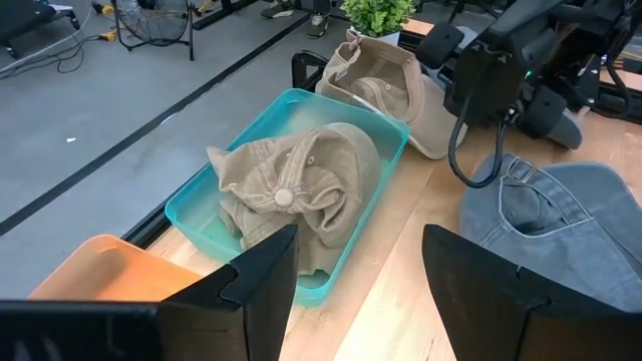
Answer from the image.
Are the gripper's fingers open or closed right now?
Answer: They are open.
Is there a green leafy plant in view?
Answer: Yes, there is.
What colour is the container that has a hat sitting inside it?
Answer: The container is teal.
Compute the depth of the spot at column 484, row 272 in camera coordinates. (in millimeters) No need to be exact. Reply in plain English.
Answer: In camera coordinates, the spot at column 484, row 272 has a depth of 70 millimetres.
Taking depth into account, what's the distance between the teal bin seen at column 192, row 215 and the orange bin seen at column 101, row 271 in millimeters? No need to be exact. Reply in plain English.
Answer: Taking depth into account, the teal bin seen at column 192, row 215 and the orange bin seen at column 101, row 271 are 99 millimetres apart.
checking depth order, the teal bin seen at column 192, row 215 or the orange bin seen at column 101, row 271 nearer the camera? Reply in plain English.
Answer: When the teal bin seen at column 192, row 215 and the orange bin seen at column 101, row 271 are compared by distance to the camera, the closer is the orange bin.
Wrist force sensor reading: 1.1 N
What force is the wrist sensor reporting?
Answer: 1.1 N
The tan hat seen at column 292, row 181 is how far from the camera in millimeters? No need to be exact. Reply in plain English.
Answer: The depth of the tan hat seen at column 292, row 181 is 293 millimetres.
